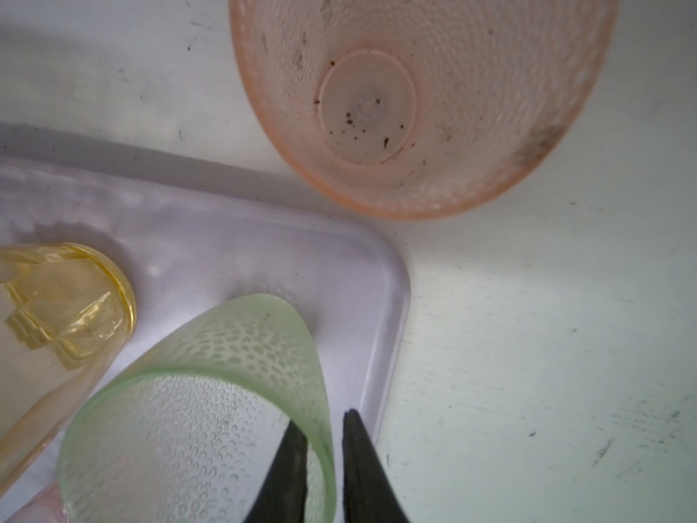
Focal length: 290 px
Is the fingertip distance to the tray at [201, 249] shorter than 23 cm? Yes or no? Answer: yes
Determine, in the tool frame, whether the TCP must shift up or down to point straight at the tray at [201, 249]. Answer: up
